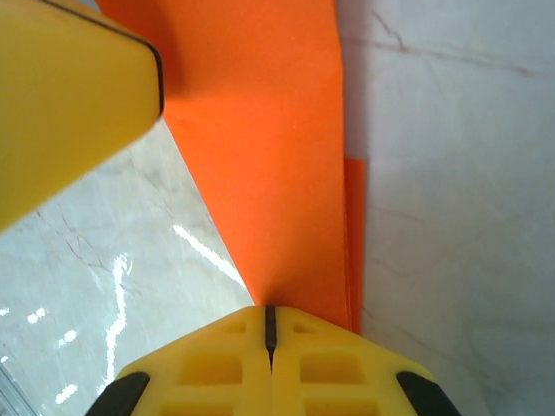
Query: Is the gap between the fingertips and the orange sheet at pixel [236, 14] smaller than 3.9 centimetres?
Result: No.
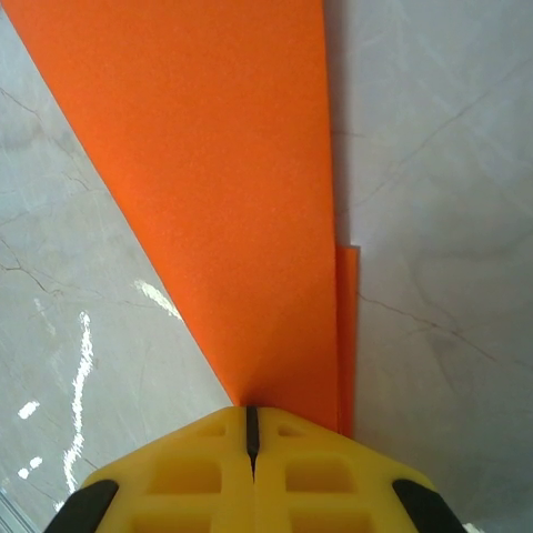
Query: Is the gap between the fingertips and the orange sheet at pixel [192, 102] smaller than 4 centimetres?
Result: No.
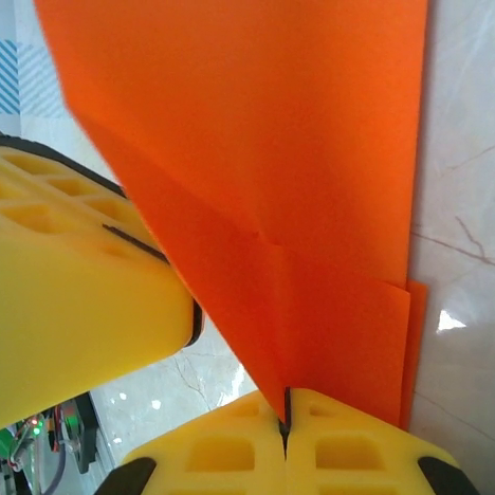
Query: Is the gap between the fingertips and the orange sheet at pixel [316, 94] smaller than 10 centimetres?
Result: Yes.
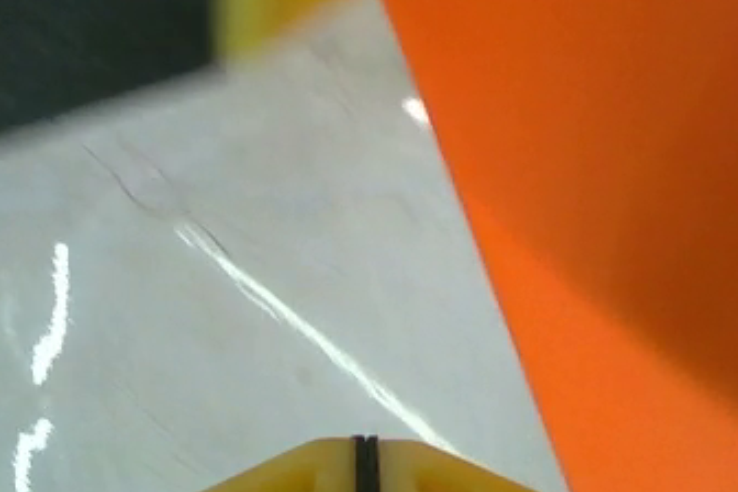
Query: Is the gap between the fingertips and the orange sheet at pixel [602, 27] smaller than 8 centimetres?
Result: Yes.
